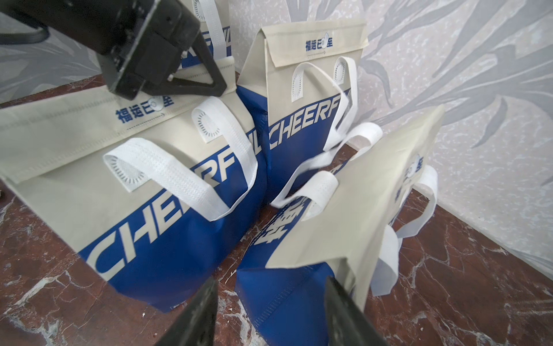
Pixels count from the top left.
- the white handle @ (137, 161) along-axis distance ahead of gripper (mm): 70
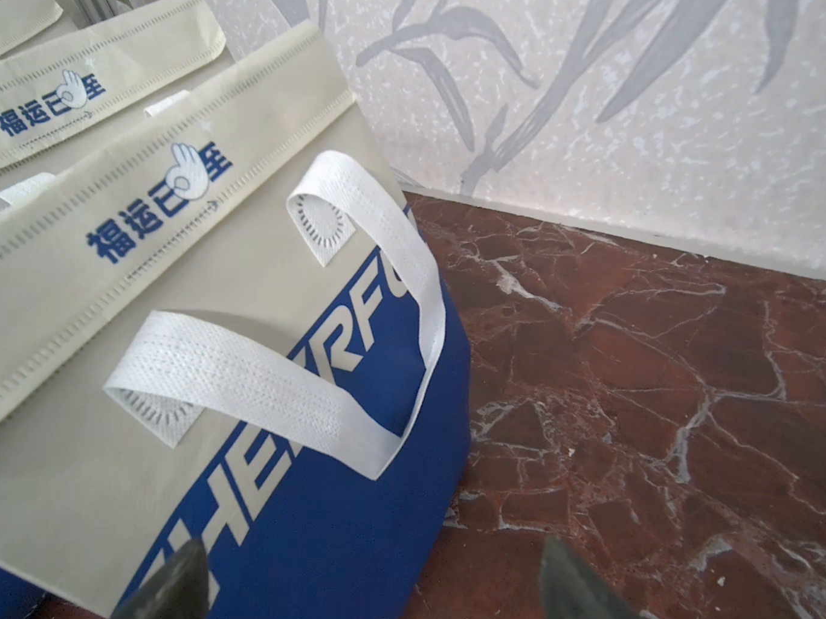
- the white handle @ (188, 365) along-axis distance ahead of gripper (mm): 45
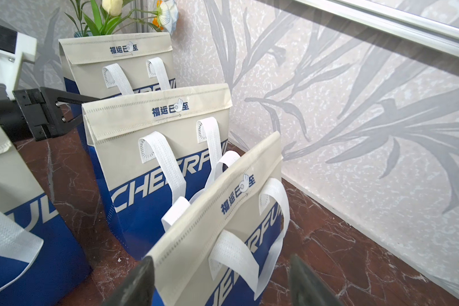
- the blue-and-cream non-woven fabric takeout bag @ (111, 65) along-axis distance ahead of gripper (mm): 299
